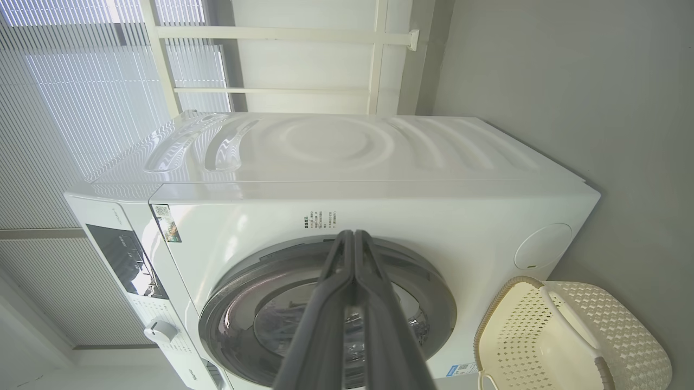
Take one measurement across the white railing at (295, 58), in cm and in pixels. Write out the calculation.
Real size ≈ 90.7 cm
Endpoints: (154, 58), (381, 58)
Apparent size = 381 - 154 = 227 px
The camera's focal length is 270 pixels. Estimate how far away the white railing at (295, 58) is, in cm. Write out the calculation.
Distance from the camera = focal length * real size / apparent size = 270 * 90.7 / 227 = 107.9 cm
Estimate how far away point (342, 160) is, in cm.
50.2
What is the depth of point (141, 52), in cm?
110.2
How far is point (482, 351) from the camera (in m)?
0.59
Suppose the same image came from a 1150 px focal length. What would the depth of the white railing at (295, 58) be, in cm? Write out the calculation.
Distance from the camera = focal length * real size / apparent size = 1150 * 90.7 / 227 = 459.5 cm
